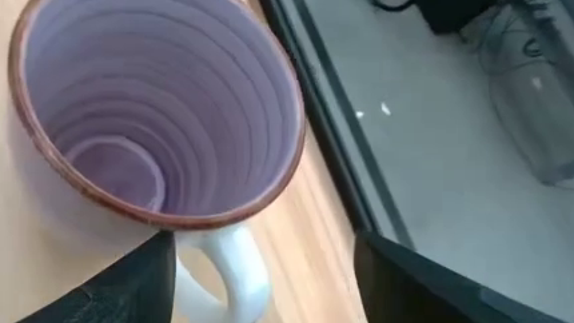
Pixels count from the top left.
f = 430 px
Question: The point at x=11, y=14 is further than the point at x=154, y=34 by how much (millimetres)? Tell me briefly.
Answer: Looks like 52 millimetres.

Question: Which of the point at x=434, y=3 and the point at x=60, y=84 is at the front, depth-wise? Tell me briefly.
Answer: It's the point at x=60, y=84.

Question: Which is nearer to the camera, would you say: the point at x=490, y=215 or the point at x=503, y=14? Tell me briefly.
Answer: The point at x=490, y=215.

Question: the depth at the point at x=110, y=114 (millimetres)? Tell me briefly.
Answer: 179 millimetres or so.

Question: I want to know how far the point at x=110, y=114 is from the point at x=503, y=14. Give it in millimetres. Tell me briefly.
Answer: Roughly 2864 millimetres in a straight line.

Question: How far from the point at x=60, y=84 is the point at x=154, y=34 (millimetres)? Tell me briefly.
Answer: roughly 39 millimetres

Question: Straight-line distance, the point at x=490, y=215 to the point at x=11, y=14 (millimetres)? Tell me briefly.
Answer: Close to 2252 millimetres.

